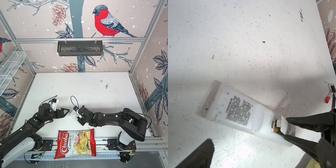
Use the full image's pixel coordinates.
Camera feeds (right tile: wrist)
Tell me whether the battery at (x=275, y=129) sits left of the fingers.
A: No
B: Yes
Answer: A
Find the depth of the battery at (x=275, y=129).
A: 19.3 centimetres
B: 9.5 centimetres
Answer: A
